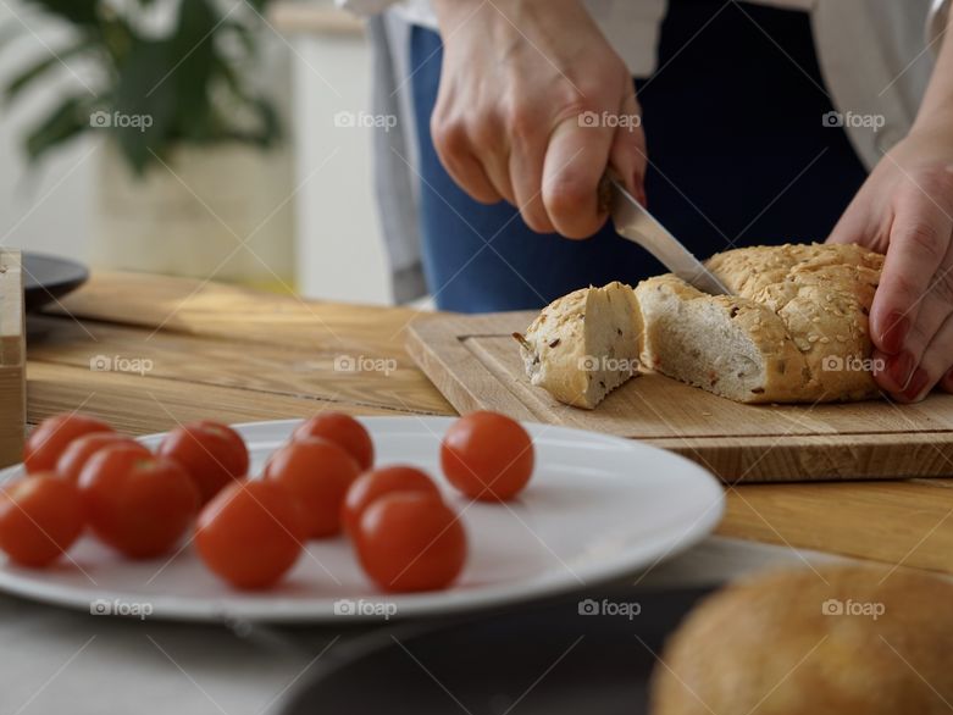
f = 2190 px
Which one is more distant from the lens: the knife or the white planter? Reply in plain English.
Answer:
For the knife versus the white planter, the deeper object is the white planter.
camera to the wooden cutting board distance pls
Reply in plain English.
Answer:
The depth at the wooden cutting board is 90.7cm.
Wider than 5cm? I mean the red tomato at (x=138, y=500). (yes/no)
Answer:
no
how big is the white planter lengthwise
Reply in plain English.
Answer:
Measured end to end, the white planter is approximately 23.9cm.
